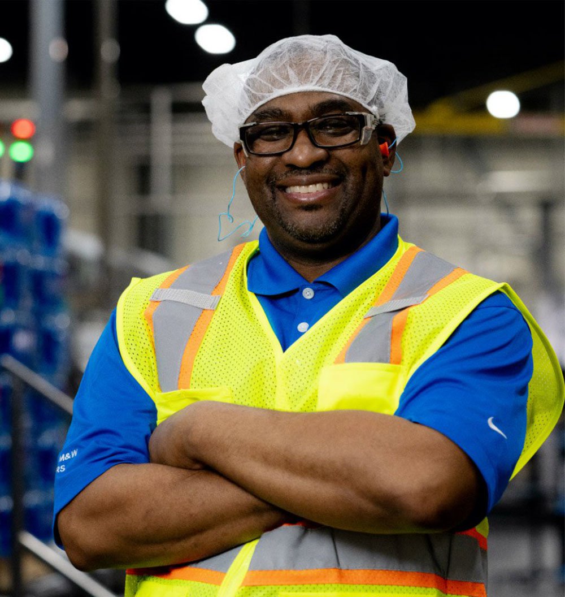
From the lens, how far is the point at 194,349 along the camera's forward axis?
1.63 metres

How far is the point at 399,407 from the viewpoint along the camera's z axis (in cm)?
146

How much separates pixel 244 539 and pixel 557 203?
9123 millimetres

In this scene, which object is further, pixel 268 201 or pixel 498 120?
pixel 498 120

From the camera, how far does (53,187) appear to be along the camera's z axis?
21.6ft

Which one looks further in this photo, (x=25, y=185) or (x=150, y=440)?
(x=25, y=185)

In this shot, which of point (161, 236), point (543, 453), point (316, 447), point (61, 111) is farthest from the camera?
point (161, 236)

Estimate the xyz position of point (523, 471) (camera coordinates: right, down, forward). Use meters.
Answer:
(2.31, 1.66, 8.86)

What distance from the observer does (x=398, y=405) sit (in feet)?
4.88

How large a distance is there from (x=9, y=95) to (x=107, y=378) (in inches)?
452

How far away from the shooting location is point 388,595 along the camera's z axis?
4.70 feet

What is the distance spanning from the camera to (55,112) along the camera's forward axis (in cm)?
642

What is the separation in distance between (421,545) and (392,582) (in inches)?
3.0

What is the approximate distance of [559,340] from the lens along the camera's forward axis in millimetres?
8539

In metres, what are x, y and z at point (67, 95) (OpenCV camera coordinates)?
(-2.76, -2.61, 11.84)

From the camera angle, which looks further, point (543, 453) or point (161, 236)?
point (161, 236)

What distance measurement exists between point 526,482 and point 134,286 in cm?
761

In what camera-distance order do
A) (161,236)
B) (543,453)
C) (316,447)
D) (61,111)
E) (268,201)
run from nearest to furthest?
(316,447) < (268,201) < (61,111) < (543,453) < (161,236)

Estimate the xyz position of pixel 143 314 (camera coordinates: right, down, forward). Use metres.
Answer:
(-0.26, 0.03, 1.70)

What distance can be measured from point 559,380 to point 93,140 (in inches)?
490

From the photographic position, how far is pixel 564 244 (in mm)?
11906

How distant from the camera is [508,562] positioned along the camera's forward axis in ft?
22.0

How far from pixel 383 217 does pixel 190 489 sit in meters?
0.68
